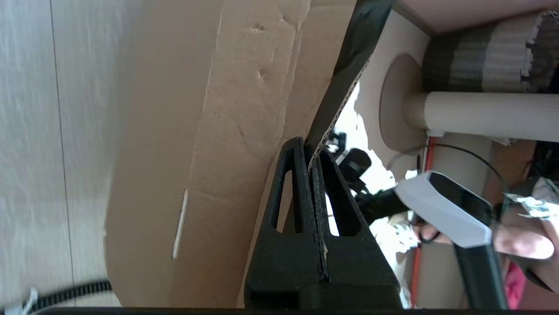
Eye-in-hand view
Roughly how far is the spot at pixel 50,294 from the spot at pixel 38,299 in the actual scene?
About 1.5 centimeters.

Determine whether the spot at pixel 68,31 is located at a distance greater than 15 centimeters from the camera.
Yes.

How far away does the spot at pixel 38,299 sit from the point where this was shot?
About 44.5 centimeters.

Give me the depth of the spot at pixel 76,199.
About 44.8 centimeters.

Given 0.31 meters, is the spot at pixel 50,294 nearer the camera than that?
No.

